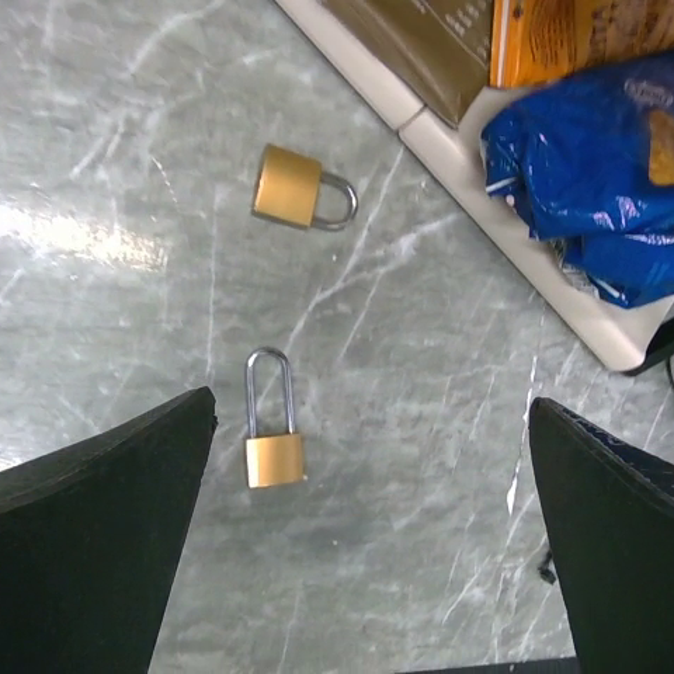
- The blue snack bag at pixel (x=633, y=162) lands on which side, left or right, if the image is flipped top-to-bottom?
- right
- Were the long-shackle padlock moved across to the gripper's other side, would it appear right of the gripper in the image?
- yes
